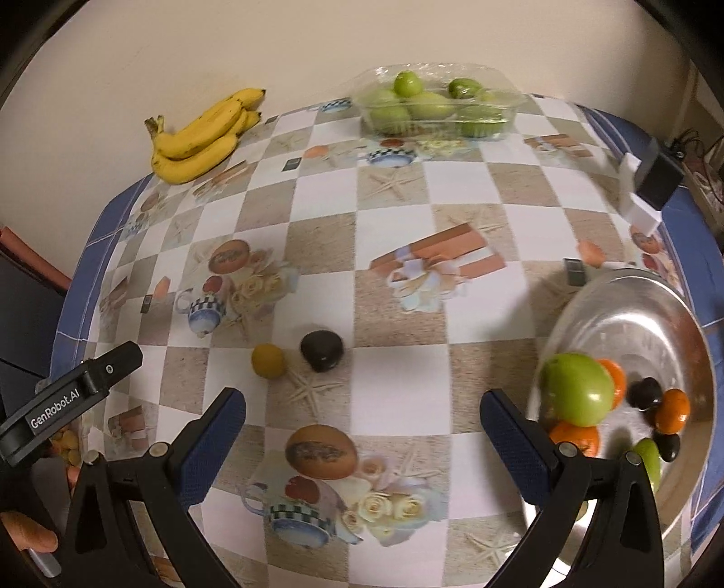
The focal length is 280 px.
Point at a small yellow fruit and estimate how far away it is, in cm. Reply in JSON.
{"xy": [267, 358], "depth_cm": 18.5}
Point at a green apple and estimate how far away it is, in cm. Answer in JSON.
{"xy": [408, 84], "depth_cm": 26.1}
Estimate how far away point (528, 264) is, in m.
0.188
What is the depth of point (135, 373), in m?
0.233
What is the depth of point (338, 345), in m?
0.183
